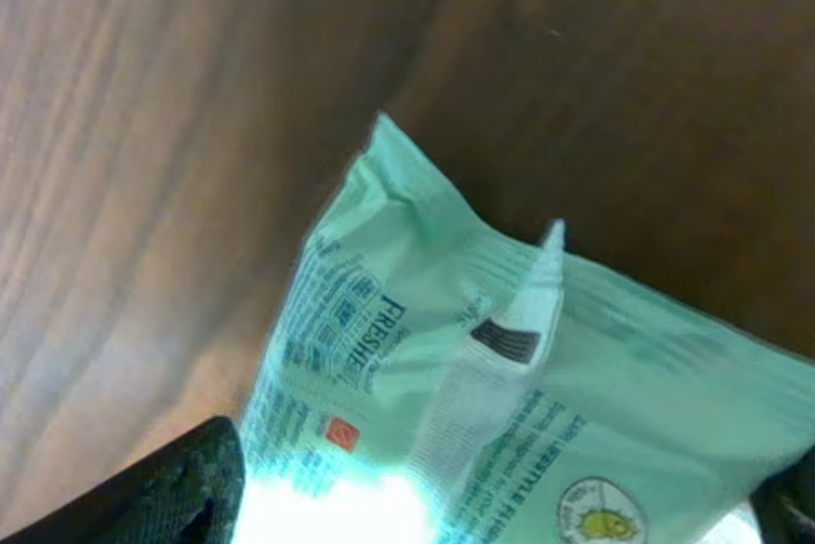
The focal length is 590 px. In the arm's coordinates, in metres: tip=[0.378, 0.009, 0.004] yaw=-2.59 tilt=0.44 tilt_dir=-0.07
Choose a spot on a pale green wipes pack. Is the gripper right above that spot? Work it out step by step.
Pale green wipes pack: pixel (513, 426)
Where the gripper would land: (484, 468)
Gap right in the picture ≈ 0.006 m
Gap up in the picture ≈ 0.009 m
Picture right, in the arm's axes = (cos(yaw), sin(yaw)) = (cos(-2.59), sin(-2.59)) = (-0.852, -0.524)
Picture up, in the arm's axes = (-sin(yaw), cos(yaw)) = (0.524, -0.852)
Move = gap right × picture right + gap up × picture up = 0.006 × (-0.852, -0.524) + 0.009 × (0.524, -0.852) = (0.000, -0.011) m
Goal = tip + move = (0.378, 0.009) + (0.000, -0.011) = (0.378, -0.002) m
Length of the move = √(0.000² + (-0.011)²) = 0.011 m
Lined up (within 0.02 m)? 0.011 < 0.02, so yes
